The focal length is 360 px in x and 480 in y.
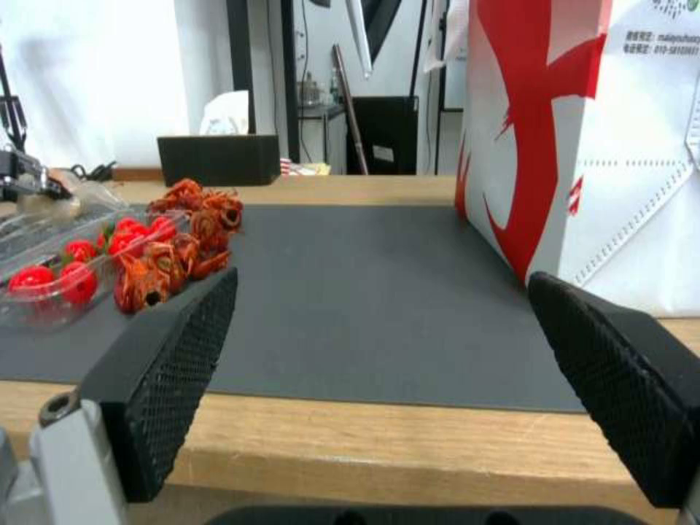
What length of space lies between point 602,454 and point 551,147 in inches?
7.07

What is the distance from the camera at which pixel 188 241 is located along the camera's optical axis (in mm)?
397

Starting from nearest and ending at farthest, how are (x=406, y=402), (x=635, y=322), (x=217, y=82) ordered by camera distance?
(x=635, y=322)
(x=406, y=402)
(x=217, y=82)

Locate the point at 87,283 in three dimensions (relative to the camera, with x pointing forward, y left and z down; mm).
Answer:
(315, 237, 12)

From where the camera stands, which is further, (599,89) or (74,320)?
(74,320)

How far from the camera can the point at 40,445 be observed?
2.41 inches

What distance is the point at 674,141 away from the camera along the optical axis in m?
0.266

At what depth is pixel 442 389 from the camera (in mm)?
235

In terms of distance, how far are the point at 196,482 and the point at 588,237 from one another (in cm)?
30.9

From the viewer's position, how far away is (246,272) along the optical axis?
1.295 feet

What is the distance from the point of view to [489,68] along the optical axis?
0.367m

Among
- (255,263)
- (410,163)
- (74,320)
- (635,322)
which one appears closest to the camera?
(635,322)

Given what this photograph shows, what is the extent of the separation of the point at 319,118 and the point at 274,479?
174.8cm

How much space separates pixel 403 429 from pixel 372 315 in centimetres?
11.4

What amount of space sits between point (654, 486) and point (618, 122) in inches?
10.04

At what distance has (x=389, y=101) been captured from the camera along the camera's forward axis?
255.0 centimetres

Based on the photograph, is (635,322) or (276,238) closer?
(635,322)

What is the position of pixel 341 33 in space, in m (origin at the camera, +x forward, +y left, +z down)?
(2.598, 0.071, -1.278)

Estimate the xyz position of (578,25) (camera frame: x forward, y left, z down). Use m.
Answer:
(0.256, -0.166, -0.131)

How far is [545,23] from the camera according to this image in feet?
0.926

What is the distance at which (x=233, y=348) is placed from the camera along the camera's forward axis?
27.9cm

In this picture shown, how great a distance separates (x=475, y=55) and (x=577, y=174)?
183mm
